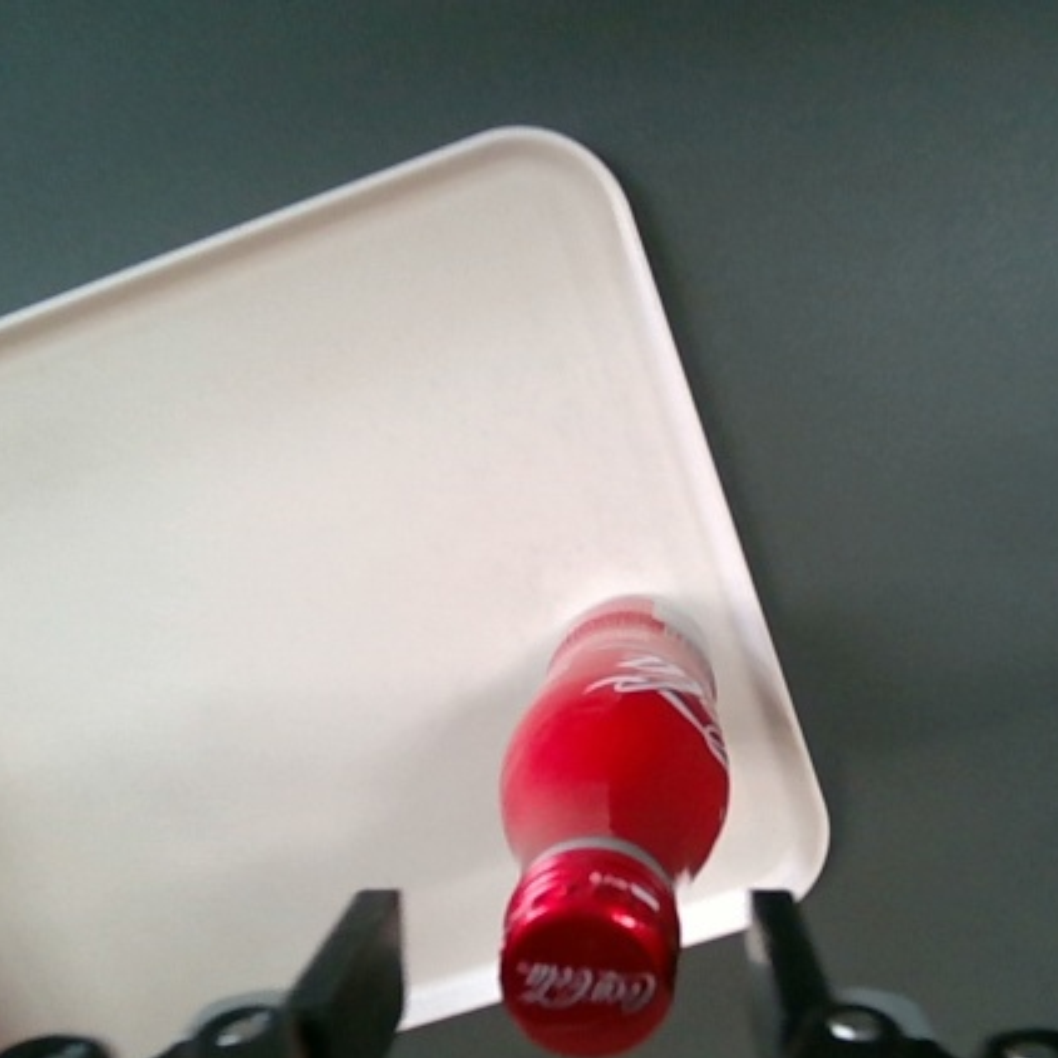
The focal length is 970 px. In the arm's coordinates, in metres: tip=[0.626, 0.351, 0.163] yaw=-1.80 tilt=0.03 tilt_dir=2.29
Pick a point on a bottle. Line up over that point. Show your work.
Bottle: at (618, 768)
Where the gripper would land: (562, 935)
Error right in the picture ≈ 0.009 m
Error up in the picture ≈ 0.016 m
Picture right, in the arm's axes = (cos(yaw), sin(yaw)) = (cos(-1.80), sin(-1.80)) = (-0.227, -0.974)
Picture up, in the arm's axes = (-sin(yaw), cos(yaw)) = (0.974, -0.227)
Move = error right × picture right + error up × picture up = 0.009 × (-0.227, -0.974) + 0.016 × (0.974, -0.227) = (0.014, -0.012) m
New position = tip + move = (0.626, 0.351) + (0.014, -0.012) = (0.640, 0.339) m
Length of the move = √(0.014² + (-0.012)²) = 0.018 m
Lined up to begin with (within 0.02 m)? 0.018 < 0.02, so yes
